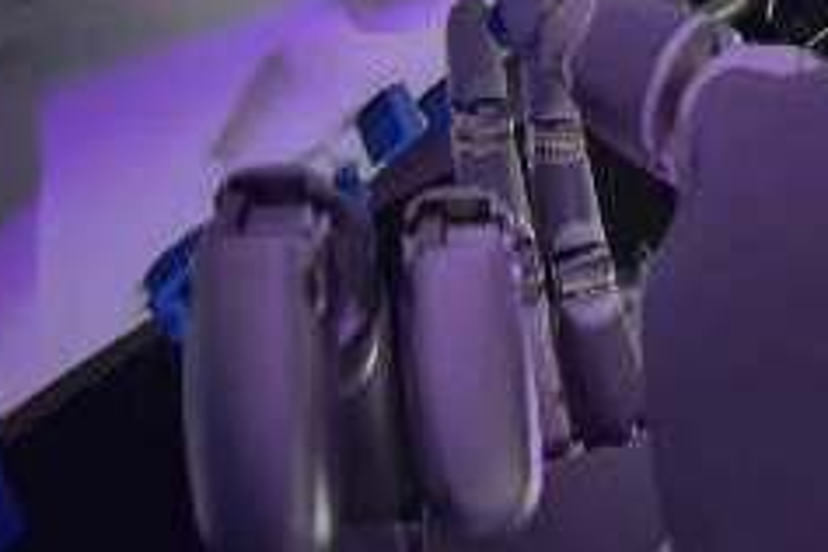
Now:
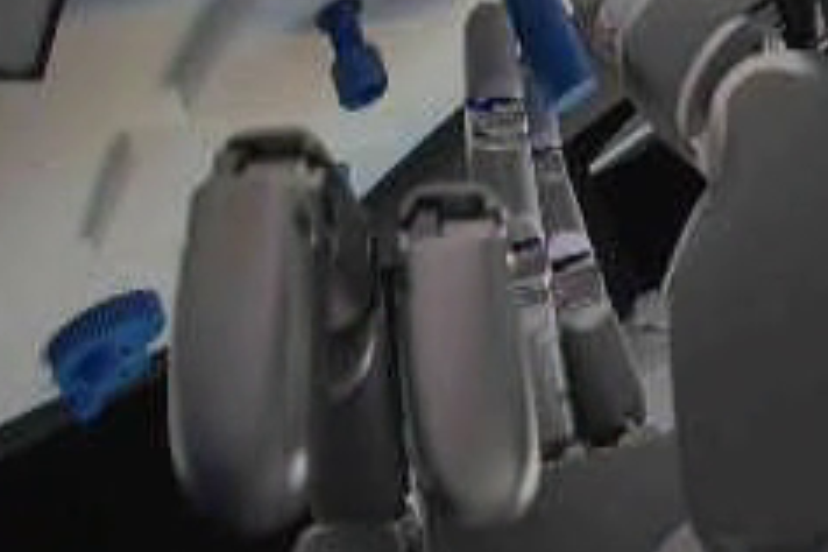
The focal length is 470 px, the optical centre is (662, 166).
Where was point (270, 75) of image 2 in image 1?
out of view
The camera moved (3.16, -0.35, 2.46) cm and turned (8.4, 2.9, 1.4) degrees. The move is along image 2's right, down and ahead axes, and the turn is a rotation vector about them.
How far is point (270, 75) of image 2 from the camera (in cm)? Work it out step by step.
Match in image 1: out of view, so can't triangulate
Depth ≈ 9.7 cm
